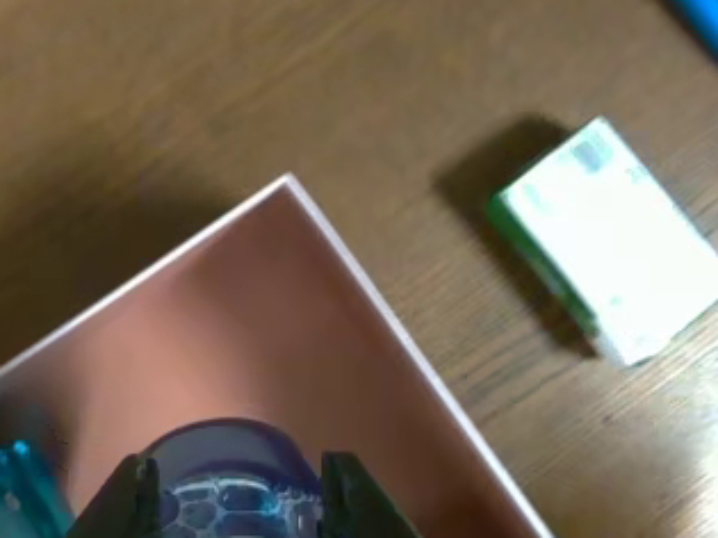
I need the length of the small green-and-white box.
~8.5 cm

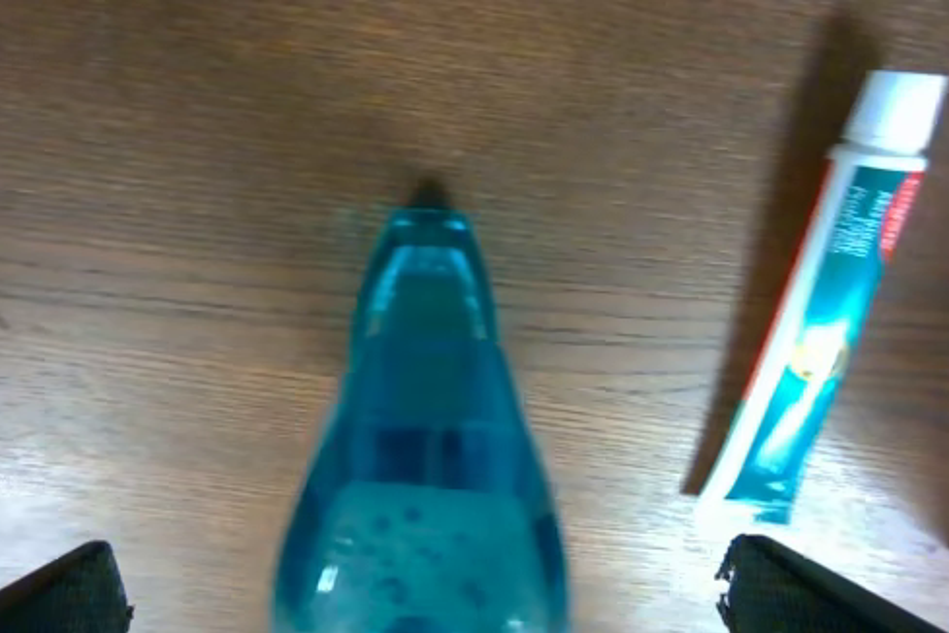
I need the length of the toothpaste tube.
~13.8 cm

